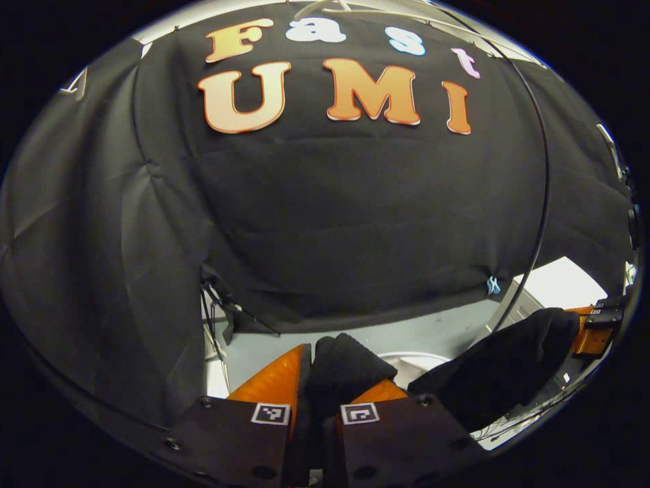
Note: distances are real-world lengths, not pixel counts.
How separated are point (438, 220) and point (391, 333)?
0.64 metres

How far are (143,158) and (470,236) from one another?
142.3 centimetres

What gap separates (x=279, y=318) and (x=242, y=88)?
115.5 centimetres

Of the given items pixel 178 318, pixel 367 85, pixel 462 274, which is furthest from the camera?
pixel 462 274

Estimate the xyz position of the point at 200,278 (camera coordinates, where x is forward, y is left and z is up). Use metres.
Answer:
(0.812, 0.535, -0.166)

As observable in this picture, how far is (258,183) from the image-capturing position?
2.305 ft

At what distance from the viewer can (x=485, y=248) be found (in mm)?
895

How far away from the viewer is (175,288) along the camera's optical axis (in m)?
0.68

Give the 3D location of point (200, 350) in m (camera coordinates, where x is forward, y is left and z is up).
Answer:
(0.741, 0.549, -0.541)

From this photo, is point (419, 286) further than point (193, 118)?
Yes

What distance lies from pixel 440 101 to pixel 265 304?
1.27m

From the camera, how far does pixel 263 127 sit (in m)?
0.61

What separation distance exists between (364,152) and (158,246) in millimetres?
827

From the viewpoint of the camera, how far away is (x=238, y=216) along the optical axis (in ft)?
2.50

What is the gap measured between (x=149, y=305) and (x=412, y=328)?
46.08 inches

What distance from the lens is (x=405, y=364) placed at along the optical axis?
0.48 m

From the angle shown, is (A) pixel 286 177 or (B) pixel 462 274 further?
(B) pixel 462 274

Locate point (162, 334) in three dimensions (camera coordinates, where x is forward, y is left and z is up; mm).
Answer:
(562, 594, -377)

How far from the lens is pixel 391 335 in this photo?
3.093ft

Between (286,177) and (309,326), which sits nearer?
(286,177)

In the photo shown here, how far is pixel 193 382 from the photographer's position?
62.1cm

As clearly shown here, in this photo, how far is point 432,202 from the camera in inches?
30.20

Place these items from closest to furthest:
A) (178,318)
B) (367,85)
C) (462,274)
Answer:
(367,85), (178,318), (462,274)
